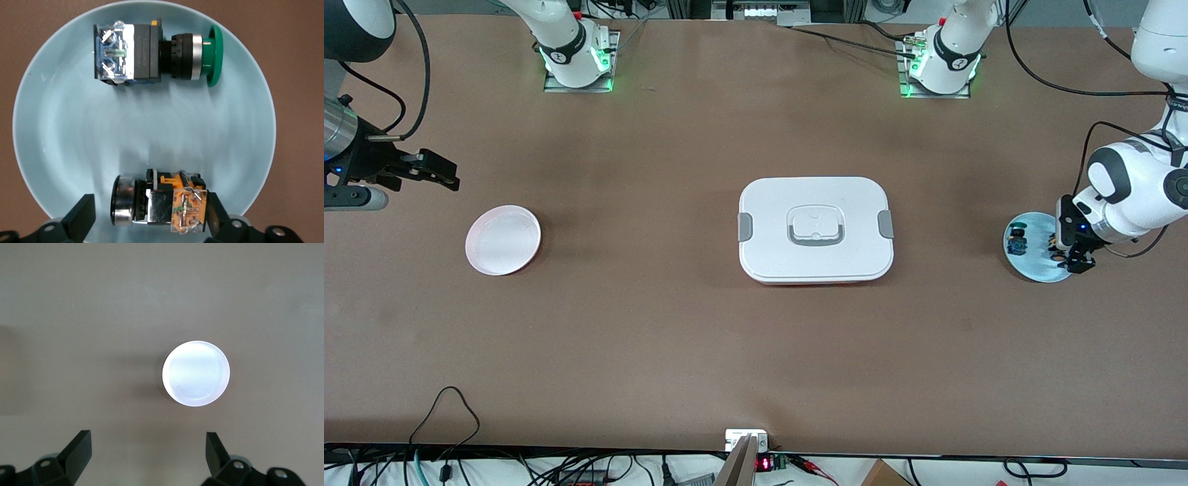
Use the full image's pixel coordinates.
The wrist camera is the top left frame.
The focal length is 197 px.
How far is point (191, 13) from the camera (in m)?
0.124
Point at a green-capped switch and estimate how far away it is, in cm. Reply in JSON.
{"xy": [152, 53], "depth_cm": 11.8}
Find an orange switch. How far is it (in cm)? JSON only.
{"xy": [159, 204], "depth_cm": 13.5}
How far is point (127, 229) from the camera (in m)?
0.161
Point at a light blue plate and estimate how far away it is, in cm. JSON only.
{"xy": [65, 136], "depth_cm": 15.4}
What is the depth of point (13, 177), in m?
0.161
